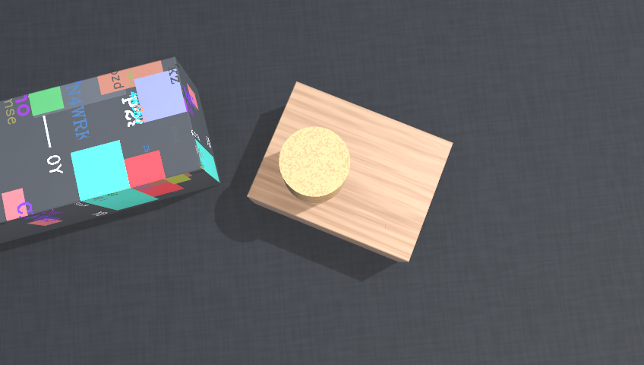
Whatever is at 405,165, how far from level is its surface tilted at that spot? roughly 0°
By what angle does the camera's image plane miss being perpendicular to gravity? roughly 9°
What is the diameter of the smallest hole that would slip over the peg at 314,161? roughly 4 centimeters
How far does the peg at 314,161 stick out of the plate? roughly 3 centimeters
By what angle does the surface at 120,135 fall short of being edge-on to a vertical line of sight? roughly 90°
